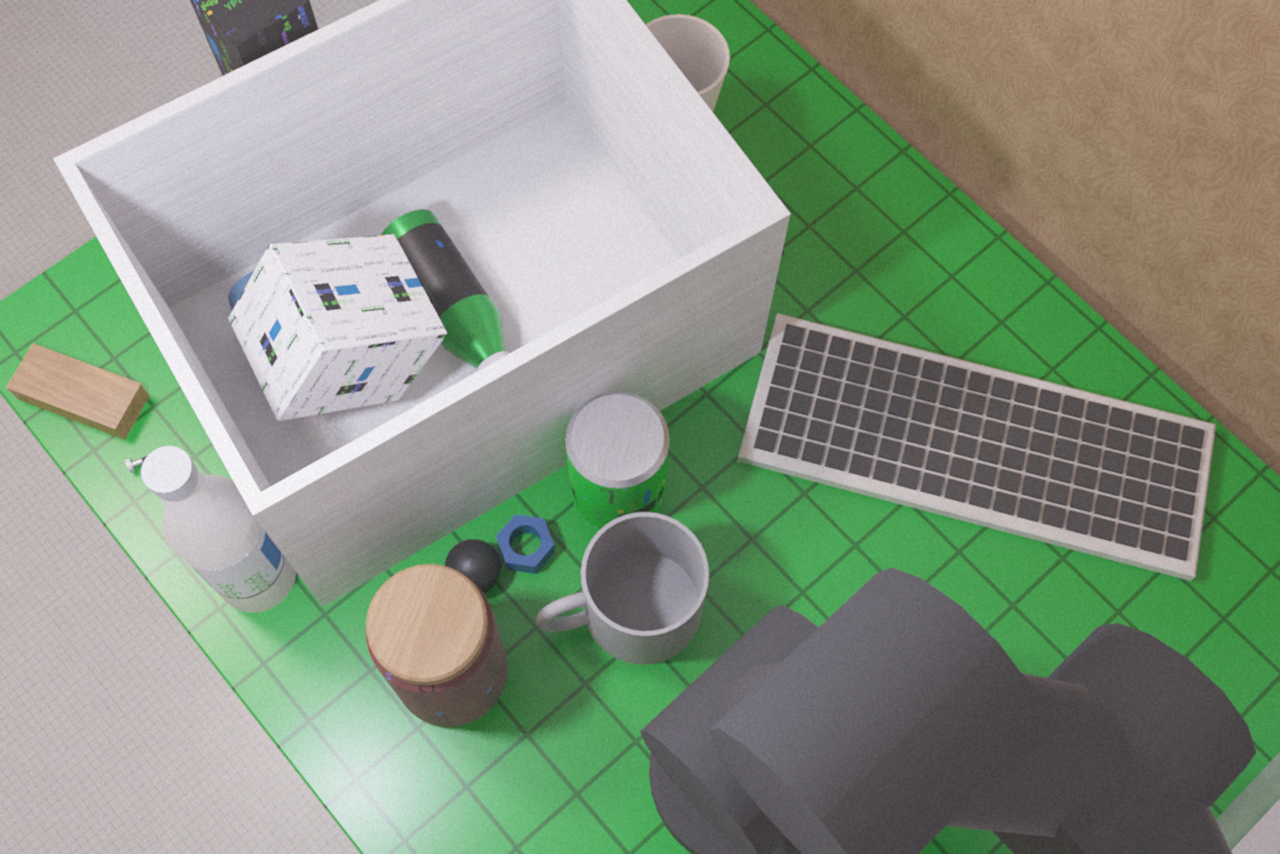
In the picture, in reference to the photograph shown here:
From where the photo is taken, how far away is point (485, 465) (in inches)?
40.09

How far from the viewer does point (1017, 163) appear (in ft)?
3.85

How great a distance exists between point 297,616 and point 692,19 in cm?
57.2

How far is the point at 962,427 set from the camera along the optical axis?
1114mm

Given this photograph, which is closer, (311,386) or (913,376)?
(311,386)

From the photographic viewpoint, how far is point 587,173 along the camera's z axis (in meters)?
1.21

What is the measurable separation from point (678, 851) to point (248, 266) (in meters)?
0.58

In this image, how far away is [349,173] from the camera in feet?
3.77

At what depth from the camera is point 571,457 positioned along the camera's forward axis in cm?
100.5

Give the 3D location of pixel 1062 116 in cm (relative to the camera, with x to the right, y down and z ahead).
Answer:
(32.5, -23.9, 109.0)

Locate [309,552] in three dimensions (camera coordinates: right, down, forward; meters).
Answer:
(-0.226, 0.086, 0.967)

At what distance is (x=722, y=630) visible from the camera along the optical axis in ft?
3.50

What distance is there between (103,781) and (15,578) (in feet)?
0.97

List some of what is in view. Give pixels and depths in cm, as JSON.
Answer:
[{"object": "bottle", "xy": [451, 289], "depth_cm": 111.1}, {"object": "ball", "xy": [476, 562], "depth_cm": 104.2}]

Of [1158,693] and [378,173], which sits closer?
[1158,693]

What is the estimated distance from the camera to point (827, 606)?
42.38 inches

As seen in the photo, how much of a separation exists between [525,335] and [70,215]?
1160 millimetres

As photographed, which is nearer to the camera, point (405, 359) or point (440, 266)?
point (405, 359)
